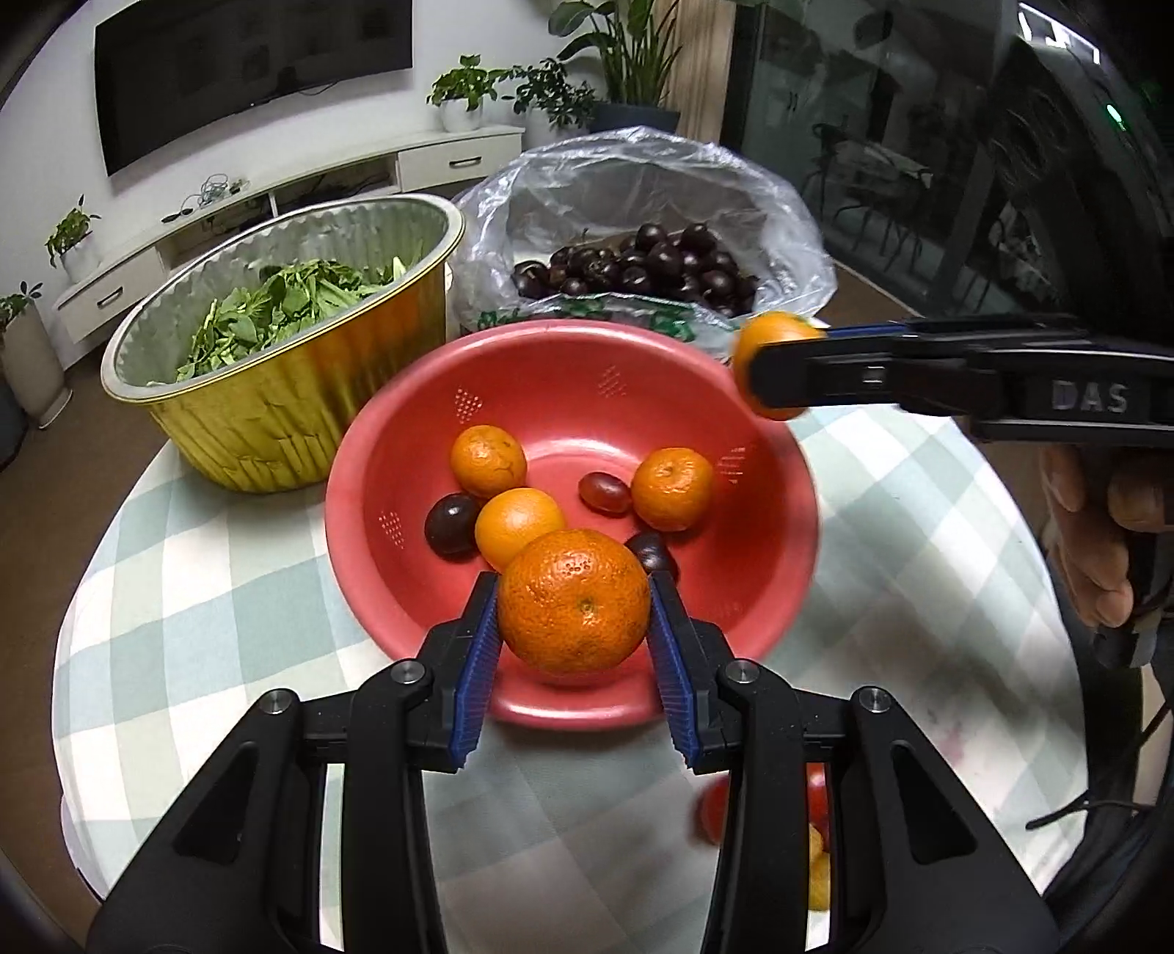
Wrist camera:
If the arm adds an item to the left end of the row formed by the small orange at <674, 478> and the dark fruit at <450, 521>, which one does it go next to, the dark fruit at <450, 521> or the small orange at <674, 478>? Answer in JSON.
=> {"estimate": "the dark fruit"}
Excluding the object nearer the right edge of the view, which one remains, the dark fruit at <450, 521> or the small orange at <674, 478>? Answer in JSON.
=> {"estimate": "the dark fruit"}
